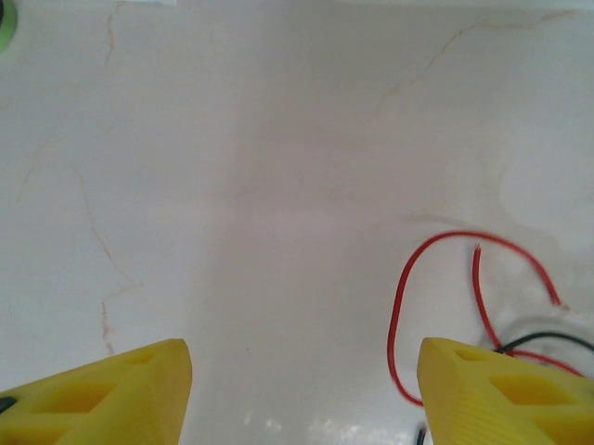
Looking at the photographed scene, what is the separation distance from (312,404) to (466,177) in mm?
157

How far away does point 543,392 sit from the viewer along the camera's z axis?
68mm

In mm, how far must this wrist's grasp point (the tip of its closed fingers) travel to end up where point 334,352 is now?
125

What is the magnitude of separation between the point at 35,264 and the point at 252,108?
7.09 inches

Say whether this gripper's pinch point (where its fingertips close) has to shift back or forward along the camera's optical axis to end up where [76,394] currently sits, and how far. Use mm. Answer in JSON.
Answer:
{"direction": "back", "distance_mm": 22}

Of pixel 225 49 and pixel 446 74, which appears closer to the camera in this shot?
pixel 446 74

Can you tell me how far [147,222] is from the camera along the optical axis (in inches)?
9.15

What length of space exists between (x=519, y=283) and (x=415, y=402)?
3.44 inches

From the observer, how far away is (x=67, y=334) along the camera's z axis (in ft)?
0.781

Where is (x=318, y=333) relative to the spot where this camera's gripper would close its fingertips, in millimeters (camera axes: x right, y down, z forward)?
(11, 30, 119)

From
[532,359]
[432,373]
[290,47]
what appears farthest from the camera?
[290,47]

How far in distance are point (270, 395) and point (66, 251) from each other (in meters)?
0.163

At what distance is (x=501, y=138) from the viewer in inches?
7.93

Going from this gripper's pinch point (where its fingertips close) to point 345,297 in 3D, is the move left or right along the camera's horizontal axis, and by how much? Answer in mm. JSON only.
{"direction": "right", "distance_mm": 26}

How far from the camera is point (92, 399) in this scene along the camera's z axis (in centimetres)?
7.3

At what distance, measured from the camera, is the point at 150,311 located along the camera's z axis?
229mm

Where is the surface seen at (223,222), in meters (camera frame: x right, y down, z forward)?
(-0.046, 0.000, 0.224)

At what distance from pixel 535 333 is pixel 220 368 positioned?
179 millimetres

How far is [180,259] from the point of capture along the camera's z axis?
228 millimetres

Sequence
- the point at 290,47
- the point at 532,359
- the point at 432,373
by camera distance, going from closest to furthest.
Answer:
1. the point at 432,373
2. the point at 532,359
3. the point at 290,47

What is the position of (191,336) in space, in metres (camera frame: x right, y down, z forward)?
(-0.065, 0.070, 0.224)

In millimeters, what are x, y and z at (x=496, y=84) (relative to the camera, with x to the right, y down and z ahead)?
(111, -77, 203)

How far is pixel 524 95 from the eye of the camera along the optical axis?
0.200 meters

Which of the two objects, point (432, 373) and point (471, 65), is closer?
point (432, 373)

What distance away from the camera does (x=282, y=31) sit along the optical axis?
0.734 ft

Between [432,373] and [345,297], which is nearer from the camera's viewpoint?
[432,373]

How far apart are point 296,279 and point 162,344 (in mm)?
132
